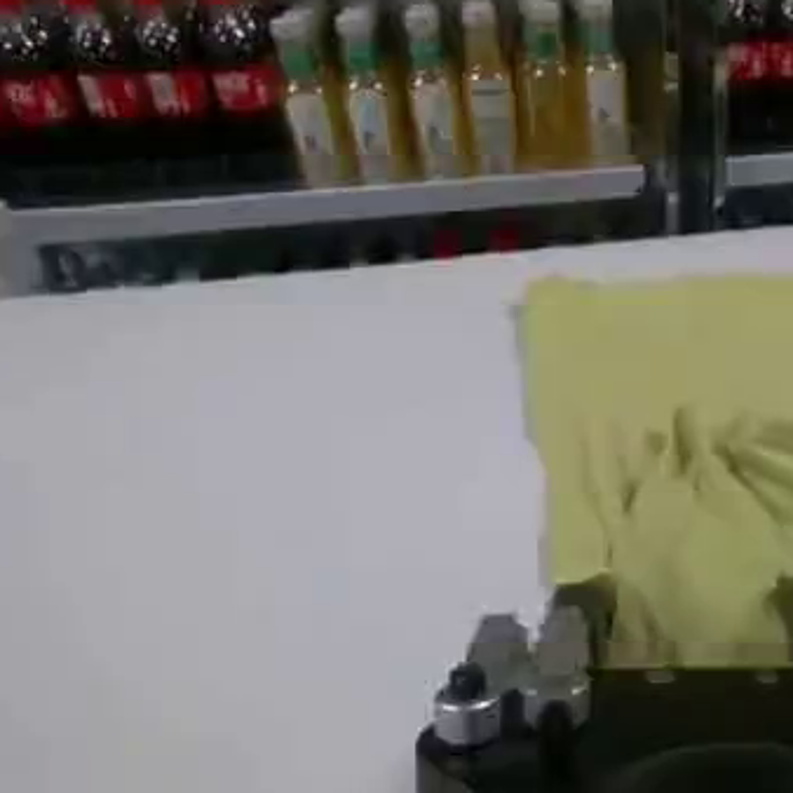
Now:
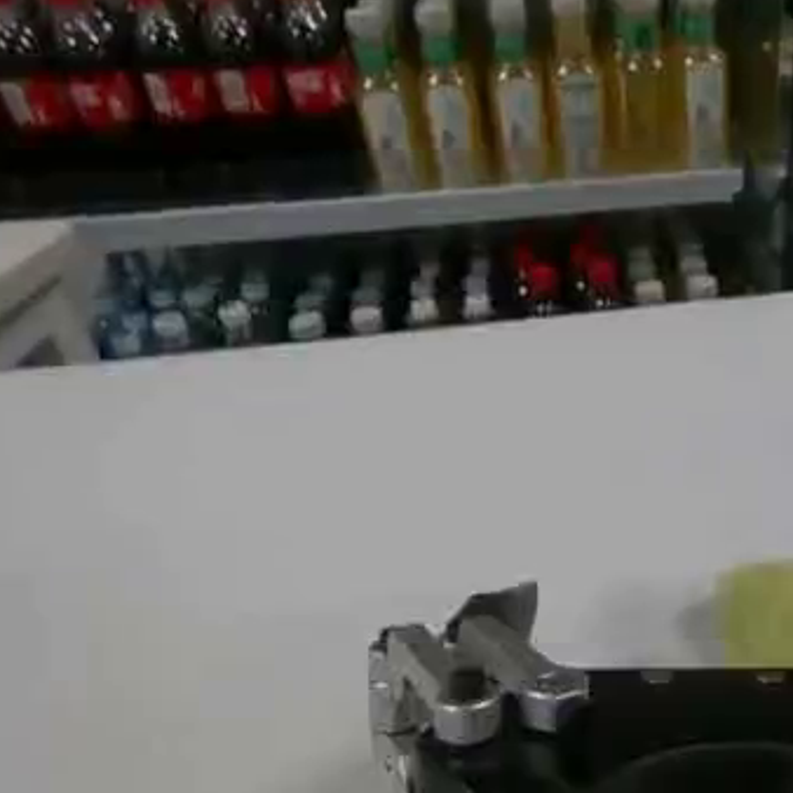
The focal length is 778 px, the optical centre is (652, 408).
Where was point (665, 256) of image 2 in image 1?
hidden
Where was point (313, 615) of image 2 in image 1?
[192, 445]
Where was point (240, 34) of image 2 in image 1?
[170, 40]
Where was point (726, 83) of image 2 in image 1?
[625, 91]
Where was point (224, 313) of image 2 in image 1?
hidden
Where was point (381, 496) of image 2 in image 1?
[260, 375]
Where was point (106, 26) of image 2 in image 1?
[41, 33]
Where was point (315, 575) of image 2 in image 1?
[198, 423]
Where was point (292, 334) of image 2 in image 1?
hidden
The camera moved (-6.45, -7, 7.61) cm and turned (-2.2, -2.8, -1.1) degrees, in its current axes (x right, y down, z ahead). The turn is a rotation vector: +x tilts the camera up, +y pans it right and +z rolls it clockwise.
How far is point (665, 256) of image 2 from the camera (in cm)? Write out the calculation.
Match in image 1: hidden, so can't triangulate
Estimated depth: about 111.8 cm
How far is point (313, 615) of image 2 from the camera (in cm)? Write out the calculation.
Match in image 1: (192, 445)
Lens distortion: small
Without the rotation = (192, 445) rotated by (2.2, 2.8, 1.1) degrees = (242, 406)
Disparity in y = 406 - 615 = -209 px
Pixels from centre = 406 - 408 = -2 px
Depth = (focal length * move down - pixels from centre * move ahead) / disparity = (778 * (-7) - (-2) * 7.61) / (-209) = (-5446 - (-15.22)) / (-209) = -5430.78 / (-209) = 26.0 cm
